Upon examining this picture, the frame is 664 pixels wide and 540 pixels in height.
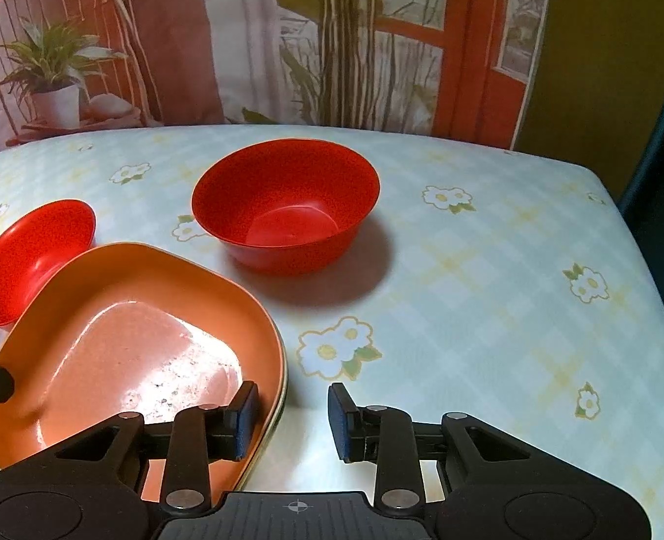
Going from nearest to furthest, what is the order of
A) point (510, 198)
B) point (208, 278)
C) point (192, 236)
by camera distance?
1. point (208, 278)
2. point (192, 236)
3. point (510, 198)

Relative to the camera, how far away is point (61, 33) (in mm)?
372

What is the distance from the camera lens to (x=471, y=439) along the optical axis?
0.246 feet

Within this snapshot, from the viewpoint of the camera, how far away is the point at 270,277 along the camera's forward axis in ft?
0.803

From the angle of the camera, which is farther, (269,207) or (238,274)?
(269,207)

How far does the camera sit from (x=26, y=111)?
0.494 m

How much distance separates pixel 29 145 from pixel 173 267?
57.1 centimetres

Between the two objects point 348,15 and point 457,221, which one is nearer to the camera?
point 457,221

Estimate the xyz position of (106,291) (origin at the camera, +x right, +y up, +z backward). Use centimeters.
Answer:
(-12.2, -0.9, -17.2)

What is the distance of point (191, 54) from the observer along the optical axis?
41.8 centimetres

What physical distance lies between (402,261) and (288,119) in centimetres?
32.1

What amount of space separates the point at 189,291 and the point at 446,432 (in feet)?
0.447

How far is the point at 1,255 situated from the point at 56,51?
45.1cm

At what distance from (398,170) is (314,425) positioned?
247 mm

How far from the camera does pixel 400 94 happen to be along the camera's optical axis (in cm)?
40.7

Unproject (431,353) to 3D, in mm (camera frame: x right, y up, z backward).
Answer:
(60, -48, -207)

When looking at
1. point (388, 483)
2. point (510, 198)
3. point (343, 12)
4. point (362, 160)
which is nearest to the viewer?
point (388, 483)

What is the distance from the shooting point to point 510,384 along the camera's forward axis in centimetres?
19.3

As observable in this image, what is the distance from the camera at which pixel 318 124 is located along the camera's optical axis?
1.564 ft

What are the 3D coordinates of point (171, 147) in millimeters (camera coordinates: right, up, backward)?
(-179, 144, -374)

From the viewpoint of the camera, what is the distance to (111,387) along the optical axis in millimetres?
150

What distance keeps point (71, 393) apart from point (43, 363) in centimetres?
2.4

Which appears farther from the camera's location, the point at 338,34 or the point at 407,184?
the point at 338,34
